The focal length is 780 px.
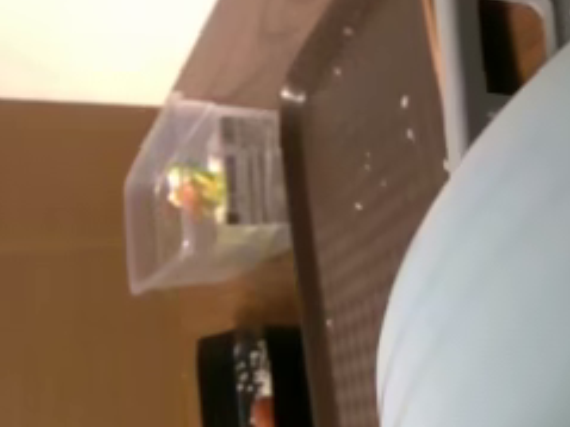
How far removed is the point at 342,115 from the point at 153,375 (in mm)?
749

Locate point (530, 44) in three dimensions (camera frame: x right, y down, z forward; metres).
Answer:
(0.114, -0.079, 0.352)

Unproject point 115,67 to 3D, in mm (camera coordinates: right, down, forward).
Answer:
(-220, -195, 1131)

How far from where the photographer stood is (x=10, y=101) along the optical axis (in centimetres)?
122.6

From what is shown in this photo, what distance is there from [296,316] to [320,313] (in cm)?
6.7

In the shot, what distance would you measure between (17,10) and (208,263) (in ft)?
1.404

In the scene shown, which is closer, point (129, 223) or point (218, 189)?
point (218, 189)

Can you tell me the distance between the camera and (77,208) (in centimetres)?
122.3

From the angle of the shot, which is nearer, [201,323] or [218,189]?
[218,189]

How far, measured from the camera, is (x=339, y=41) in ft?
1.844

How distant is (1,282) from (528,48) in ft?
3.213

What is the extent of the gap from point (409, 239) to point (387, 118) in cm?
8.1

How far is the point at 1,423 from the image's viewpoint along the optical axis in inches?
44.86

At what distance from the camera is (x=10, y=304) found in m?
1.174

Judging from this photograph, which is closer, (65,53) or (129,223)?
(129,223)

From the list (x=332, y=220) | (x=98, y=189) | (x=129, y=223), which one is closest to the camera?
(x=332, y=220)

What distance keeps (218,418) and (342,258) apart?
0.362 m

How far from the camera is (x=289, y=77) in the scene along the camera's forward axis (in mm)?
633

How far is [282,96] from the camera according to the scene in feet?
2.128

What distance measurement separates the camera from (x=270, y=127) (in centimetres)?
65.9

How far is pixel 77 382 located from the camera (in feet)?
3.854

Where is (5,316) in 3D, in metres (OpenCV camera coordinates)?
(-0.379, 0.146, 1.170)

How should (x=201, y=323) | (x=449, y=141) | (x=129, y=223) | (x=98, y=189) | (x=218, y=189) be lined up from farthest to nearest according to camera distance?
(x=98, y=189)
(x=201, y=323)
(x=129, y=223)
(x=218, y=189)
(x=449, y=141)
